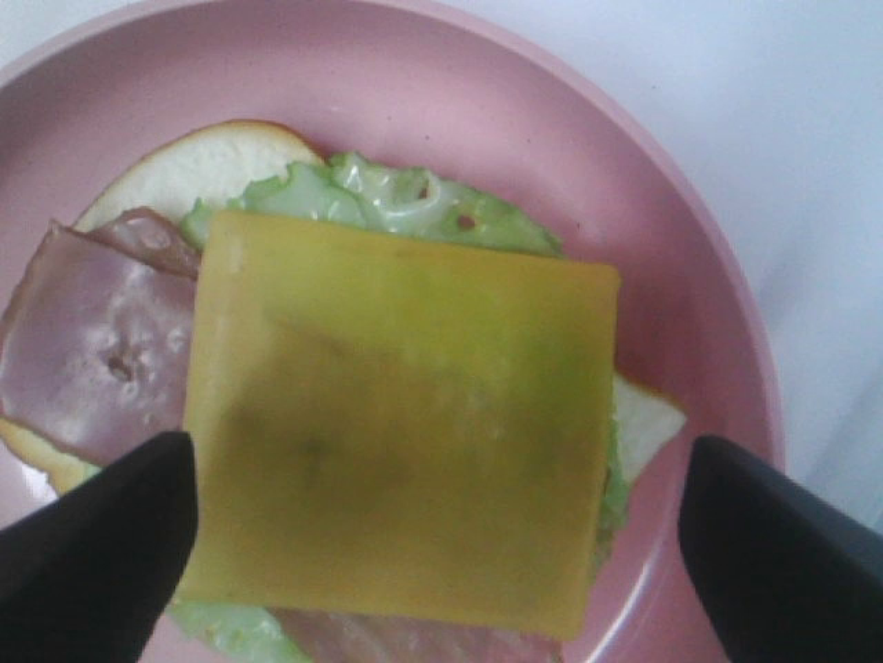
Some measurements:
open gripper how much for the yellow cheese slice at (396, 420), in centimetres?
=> 8.4 cm.
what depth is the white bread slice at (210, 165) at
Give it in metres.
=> 0.147 m.
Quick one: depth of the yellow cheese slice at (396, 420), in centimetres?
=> 13.7 cm.
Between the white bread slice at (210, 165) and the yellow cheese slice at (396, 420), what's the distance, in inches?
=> 2.6 in.
